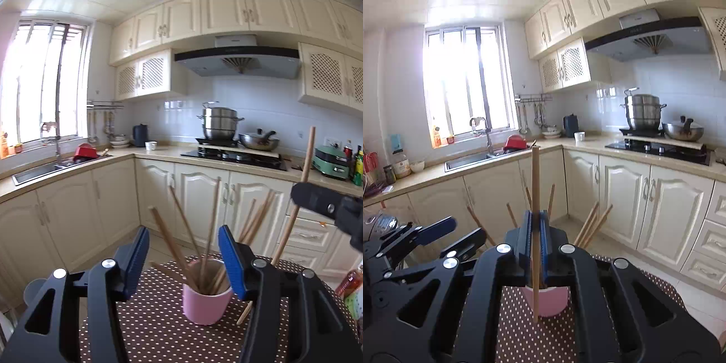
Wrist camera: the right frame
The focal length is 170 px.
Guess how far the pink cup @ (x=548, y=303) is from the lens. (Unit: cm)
approximately 23.3 centimetres
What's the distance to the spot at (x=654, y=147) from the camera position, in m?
approximately 0.933 metres
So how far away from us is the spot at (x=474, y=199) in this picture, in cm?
approximately 116.7 centimetres
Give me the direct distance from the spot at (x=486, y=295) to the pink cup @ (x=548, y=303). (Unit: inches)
approximately 9.7 inches
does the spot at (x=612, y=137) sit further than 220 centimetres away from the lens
nope
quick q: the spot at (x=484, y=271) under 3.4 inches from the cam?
yep
